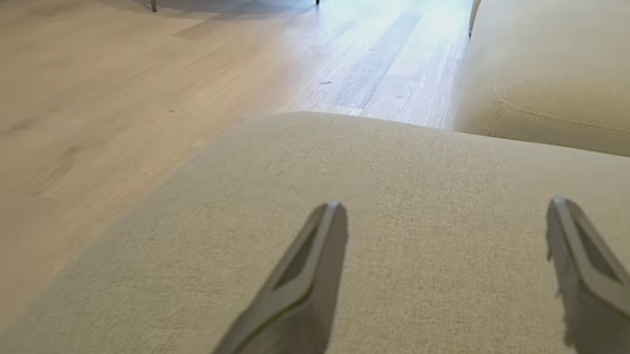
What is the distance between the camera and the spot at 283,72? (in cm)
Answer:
It's about 156.0 cm away.
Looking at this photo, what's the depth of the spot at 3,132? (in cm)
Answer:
I'd say 124.9 cm.
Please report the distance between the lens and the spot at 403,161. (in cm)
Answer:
Roughly 43.1 cm.
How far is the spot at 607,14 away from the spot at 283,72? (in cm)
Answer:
Approximately 91.8 cm.
